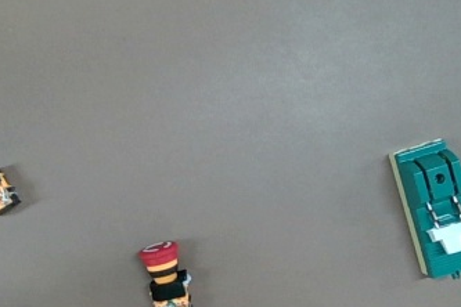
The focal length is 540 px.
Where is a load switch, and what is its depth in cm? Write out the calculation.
Pixel: (436, 210)
Endpoints: (420, 144), (457, 277)
Span in the image = sqrt((457 - 420)**2 + (277 - 144)**2) = 138 px
Physical span ~ 12.4 cm
Depth = focal length * physical span / span in the image = 540 * 12.4 / 138 = 48.5 cm
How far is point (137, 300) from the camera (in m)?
0.532
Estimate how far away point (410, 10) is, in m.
0.484
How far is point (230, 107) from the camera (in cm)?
50.6
